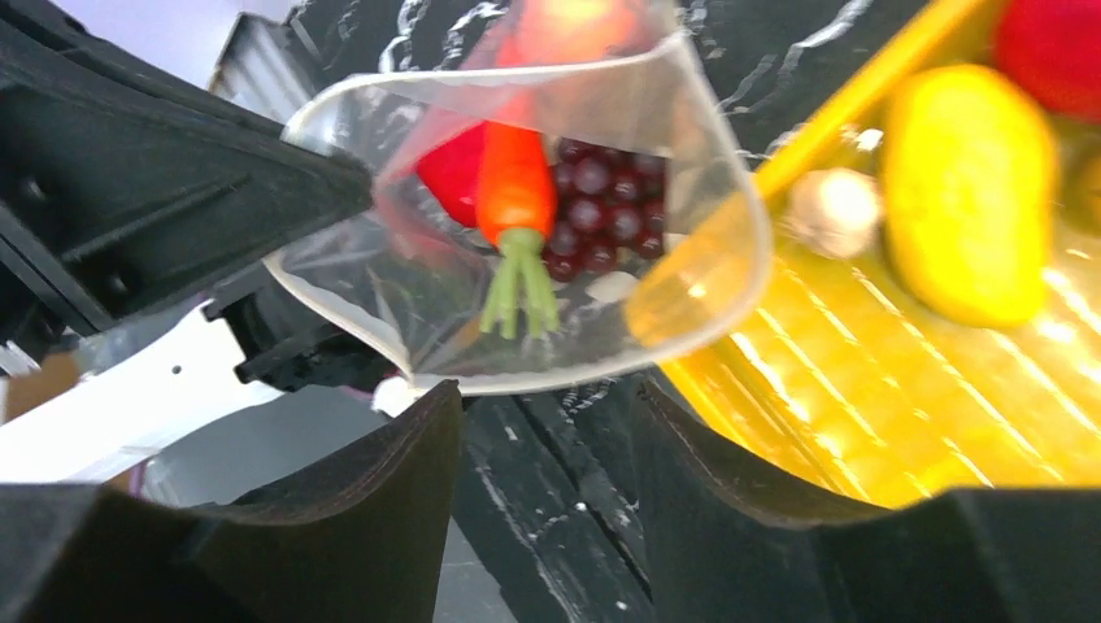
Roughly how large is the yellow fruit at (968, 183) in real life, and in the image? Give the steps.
True span ≈ 11.1 cm
Edges: (953, 320), (981, 67)
Span in the image = sqrt((981 - 953)^2 + (320 - 67)^2) = 255 px
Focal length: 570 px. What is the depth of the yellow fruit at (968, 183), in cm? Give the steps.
Depth = focal length * true span / span in the image = 570 * 11.1 / 255 = 24.8 cm
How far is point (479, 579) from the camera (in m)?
0.473
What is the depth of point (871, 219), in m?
0.271
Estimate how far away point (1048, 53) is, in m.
0.219
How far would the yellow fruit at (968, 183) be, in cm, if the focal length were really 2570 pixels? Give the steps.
Depth = focal length * true span / span in the image = 2570 * 11.1 / 255 = 111.9 cm
